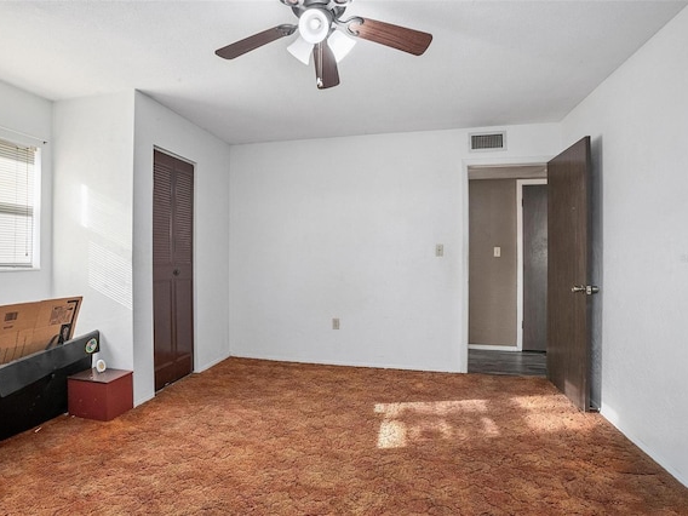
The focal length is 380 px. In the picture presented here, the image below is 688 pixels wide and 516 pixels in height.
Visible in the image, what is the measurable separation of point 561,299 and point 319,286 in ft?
7.49

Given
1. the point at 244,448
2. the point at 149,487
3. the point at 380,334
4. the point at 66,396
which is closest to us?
the point at 149,487

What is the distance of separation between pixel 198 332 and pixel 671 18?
13.7ft

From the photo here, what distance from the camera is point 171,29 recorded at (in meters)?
2.09

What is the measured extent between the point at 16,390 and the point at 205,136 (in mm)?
2637

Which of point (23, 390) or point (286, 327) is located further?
point (286, 327)

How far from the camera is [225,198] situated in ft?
13.9

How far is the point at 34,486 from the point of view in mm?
1875

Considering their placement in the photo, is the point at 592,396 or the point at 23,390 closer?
the point at 23,390

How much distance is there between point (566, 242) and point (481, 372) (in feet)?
5.05

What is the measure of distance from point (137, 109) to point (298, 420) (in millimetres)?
2619

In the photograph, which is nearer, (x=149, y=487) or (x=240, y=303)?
(x=149, y=487)

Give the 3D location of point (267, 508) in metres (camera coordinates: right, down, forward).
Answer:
(-0.36, 1.15, 1.74)

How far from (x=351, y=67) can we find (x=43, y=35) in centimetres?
182

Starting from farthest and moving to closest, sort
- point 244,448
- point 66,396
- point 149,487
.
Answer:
point 66,396
point 244,448
point 149,487

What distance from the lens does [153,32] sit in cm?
210

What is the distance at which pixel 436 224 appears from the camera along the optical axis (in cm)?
385

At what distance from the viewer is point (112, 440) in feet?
7.72

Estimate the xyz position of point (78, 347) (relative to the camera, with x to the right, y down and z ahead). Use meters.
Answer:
(-1.98, 0.66, 2.77)

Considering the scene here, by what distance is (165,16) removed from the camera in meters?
1.96

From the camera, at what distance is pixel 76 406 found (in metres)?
2.68

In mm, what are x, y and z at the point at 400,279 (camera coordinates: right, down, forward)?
(580, 218, 3933)

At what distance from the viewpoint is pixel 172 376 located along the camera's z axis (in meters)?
3.44
